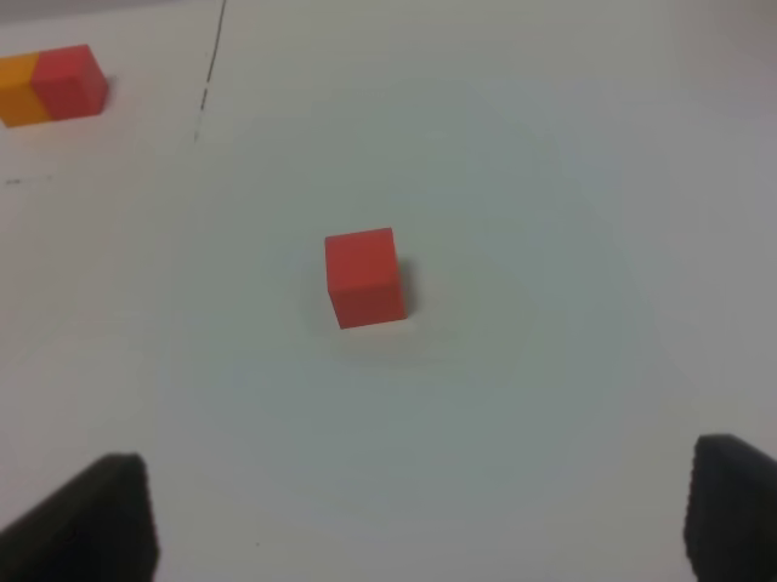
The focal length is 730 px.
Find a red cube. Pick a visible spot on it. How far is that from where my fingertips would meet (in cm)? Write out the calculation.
Where the fingertips would meet: pixel (414, 483), depth: about 12.0 cm
Red cube: pixel (366, 277), depth: about 39.1 cm
Forward = object depth - fingertip depth = 39.1 - 12.0 = 27.1 cm
Right of the fingertips: about -1.5 cm
Down from the fingertips: about -4.1 cm
Straight-line distance = sqrt(forward^2 + right^2 + down^2) = sqrt(27.1^2 + (-1.5)^2 + (-4.1)^2) = 27.4 cm
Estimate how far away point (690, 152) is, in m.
0.473
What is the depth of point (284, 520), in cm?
35.6
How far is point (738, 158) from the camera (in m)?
0.464
